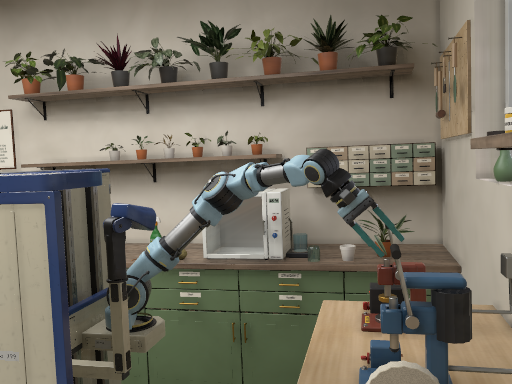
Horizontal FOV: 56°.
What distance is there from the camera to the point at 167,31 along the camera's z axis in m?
3.427

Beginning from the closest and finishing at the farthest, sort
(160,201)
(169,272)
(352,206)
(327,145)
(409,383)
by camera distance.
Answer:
(409,383), (352,206), (169,272), (327,145), (160,201)

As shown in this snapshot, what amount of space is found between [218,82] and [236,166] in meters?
0.601

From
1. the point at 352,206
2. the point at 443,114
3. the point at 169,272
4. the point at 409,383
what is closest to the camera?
the point at 409,383

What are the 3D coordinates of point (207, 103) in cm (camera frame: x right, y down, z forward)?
(-34.2, -62.3, 339.9)

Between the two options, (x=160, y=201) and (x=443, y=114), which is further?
(x=160, y=201)

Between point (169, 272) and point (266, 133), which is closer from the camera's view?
point (169, 272)

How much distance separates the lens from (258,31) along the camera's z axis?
3279mm

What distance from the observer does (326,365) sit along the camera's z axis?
53.91 inches

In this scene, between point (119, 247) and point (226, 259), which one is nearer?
point (119, 247)

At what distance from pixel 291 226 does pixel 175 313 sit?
2.873 feet

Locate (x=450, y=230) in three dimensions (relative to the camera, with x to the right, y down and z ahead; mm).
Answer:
(1131, 224, 2805)

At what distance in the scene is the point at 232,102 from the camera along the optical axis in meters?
3.358

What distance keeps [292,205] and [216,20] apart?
138.3cm

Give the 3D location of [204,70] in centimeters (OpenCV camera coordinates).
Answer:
(-36.1, -85.3, 338.6)

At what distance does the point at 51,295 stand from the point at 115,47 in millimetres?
3013

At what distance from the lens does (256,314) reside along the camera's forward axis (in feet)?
9.112

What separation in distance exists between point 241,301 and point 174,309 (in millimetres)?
436

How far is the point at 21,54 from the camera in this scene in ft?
12.164

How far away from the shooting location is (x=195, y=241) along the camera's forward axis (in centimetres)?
349.8

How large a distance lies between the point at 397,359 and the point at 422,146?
1903mm

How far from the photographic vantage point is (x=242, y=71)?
10.909 feet

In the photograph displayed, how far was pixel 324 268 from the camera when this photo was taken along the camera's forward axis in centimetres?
264.3
